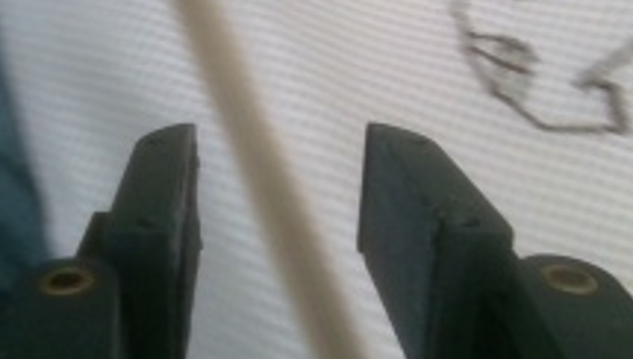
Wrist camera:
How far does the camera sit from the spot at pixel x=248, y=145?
I'd say 19.4 cm.
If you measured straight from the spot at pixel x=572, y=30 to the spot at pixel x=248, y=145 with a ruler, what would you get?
9.8 cm
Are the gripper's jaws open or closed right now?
They are open.
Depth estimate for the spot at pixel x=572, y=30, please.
Somewhere near 19.0 cm.
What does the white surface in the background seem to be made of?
Textured fabric
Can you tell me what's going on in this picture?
Two dark gripper fingers are spread apart above a white textured surface, with a long, blurry beige rod-like object between them, a thin dark squiggly strand at the upper right and something bluish along the left edge.
